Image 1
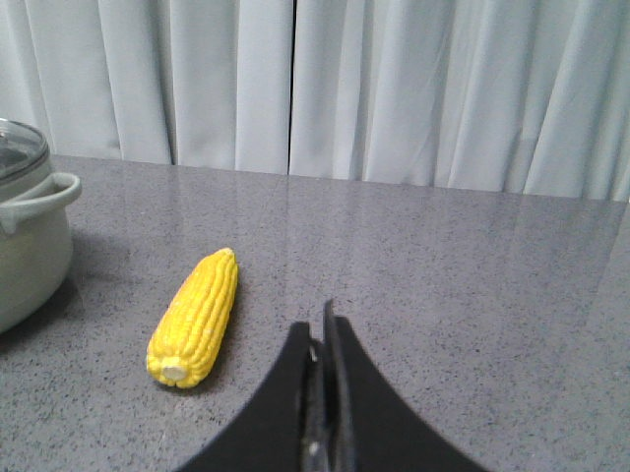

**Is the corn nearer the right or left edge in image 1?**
Left.

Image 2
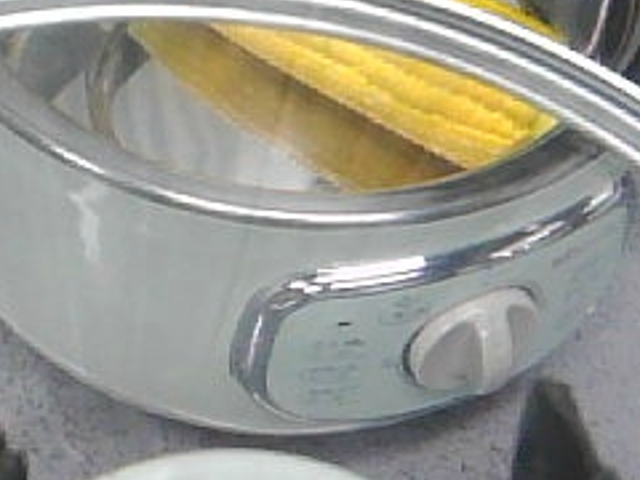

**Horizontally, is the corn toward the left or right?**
Right.

